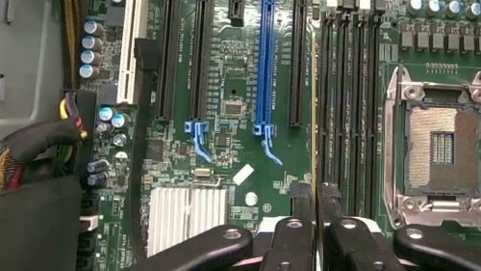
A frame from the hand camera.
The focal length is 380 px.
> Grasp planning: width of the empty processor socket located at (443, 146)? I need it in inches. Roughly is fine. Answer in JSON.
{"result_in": 2}
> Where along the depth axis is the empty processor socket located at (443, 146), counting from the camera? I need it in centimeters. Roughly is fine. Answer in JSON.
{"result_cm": 24}
